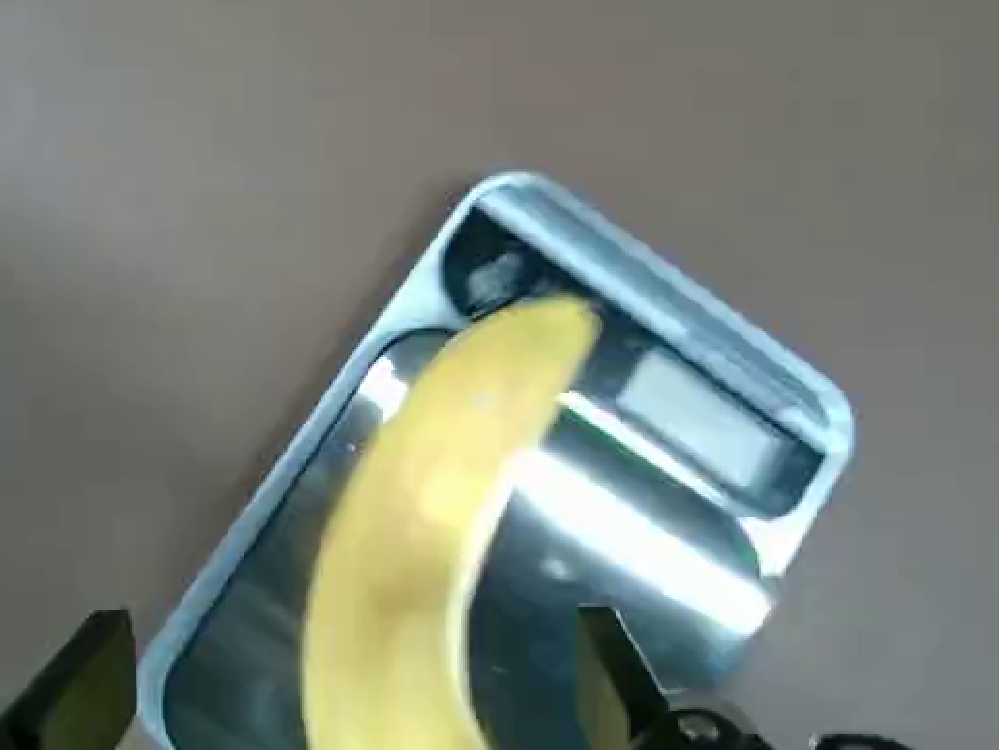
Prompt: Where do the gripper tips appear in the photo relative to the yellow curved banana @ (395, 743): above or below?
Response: In the photo, the gripper tips are above the yellow curved banana @ (395, 743).

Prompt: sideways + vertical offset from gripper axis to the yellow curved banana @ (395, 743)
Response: Go 0.3 in right and 1.5 in down.

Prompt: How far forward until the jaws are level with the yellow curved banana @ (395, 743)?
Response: The yellow curved banana @ (395, 743): 0.5 in.

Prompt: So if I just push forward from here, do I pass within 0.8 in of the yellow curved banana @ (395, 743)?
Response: No

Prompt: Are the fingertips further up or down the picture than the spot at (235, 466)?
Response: The fingertips are further down in the picture.

